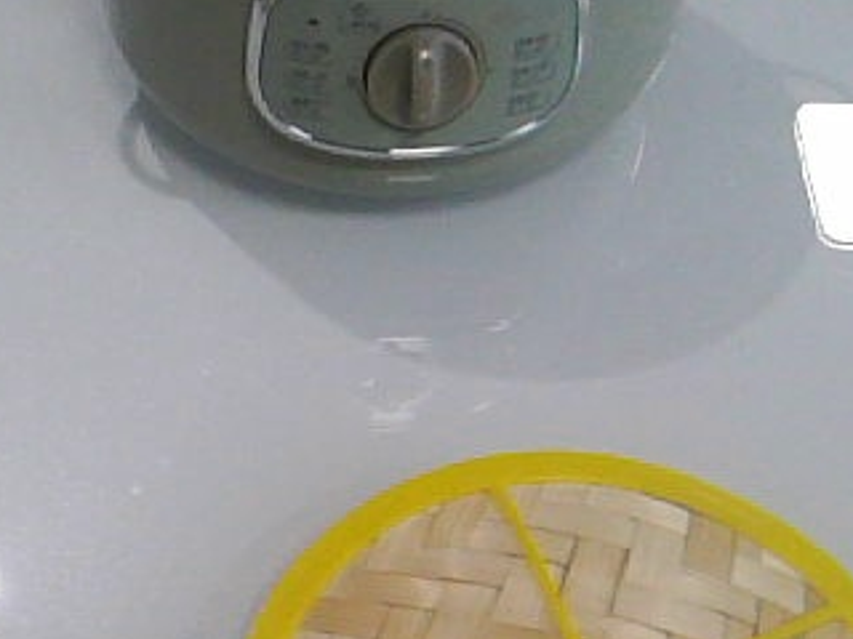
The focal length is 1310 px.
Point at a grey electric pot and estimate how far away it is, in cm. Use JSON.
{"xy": [387, 33], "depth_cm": 45.6}
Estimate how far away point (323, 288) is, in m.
0.529
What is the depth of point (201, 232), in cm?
54.8
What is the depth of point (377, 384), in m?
0.501
